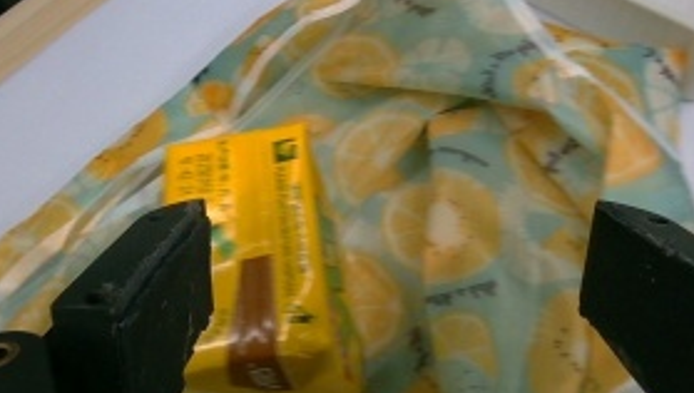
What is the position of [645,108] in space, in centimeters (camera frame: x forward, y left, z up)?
(22.7, -12.6, 3.7)

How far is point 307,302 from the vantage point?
0.126 metres

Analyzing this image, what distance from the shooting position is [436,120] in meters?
0.235

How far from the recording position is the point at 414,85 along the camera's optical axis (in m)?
0.240

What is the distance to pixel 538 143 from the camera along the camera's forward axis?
0.708 ft

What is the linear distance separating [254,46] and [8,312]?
147 millimetres

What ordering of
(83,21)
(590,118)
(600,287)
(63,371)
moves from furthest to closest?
(83,21) > (590,118) > (600,287) > (63,371)

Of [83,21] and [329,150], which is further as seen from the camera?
[83,21]

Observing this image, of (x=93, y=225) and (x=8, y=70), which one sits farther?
(x=8, y=70)

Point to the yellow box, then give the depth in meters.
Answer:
[267, 262], 0.131 meters

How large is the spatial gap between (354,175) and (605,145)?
105 mm

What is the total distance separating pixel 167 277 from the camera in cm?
7.8

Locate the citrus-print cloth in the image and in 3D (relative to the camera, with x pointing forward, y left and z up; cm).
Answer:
(471, 225), at (20.2, -4.7, -1.1)

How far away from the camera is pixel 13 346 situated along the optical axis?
63mm

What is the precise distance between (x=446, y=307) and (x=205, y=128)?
0.148 meters

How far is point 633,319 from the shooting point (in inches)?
3.37

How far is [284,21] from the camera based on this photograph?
24.5cm

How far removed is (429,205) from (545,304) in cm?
5.6

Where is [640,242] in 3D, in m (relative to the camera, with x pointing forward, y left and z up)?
(0.083, -0.045, -0.007)
